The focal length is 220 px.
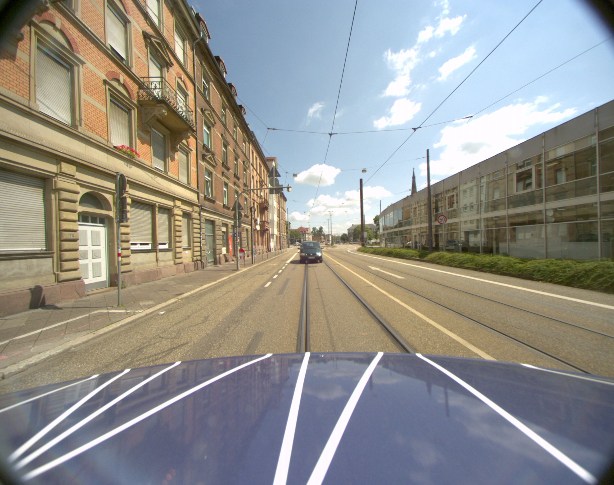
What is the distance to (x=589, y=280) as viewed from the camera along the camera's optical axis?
6.24 meters

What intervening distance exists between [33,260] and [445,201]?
2524cm

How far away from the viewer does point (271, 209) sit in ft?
135

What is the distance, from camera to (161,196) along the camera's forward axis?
10.1 meters

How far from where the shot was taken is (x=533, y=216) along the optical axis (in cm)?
1320

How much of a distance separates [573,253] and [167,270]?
66.1 ft

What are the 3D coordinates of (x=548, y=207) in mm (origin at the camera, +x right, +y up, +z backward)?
(12889, 2022, -11566)

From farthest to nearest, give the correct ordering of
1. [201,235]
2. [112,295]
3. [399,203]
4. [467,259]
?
[399,203], [201,235], [467,259], [112,295]

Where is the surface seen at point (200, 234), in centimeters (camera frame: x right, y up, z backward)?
(-678, 65, -1360)

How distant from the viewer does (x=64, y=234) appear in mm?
6026

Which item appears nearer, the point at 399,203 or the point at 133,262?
the point at 133,262

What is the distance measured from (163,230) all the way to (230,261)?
330 inches

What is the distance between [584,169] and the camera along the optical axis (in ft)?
44.5

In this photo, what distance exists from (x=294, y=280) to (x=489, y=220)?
1602cm

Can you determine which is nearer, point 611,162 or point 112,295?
point 112,295

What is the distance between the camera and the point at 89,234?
23.3 feet

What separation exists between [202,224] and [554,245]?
66.9ft

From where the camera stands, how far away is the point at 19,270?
5188 millimetres

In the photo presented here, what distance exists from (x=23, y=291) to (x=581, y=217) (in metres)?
25.5

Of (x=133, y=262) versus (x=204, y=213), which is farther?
(x=204, y=213)

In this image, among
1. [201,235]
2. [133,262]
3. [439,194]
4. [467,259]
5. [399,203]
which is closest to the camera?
[133,262]

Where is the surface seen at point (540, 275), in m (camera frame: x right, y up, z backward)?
(8.09, -1.07, -7.51)

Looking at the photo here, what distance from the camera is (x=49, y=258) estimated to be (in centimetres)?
571
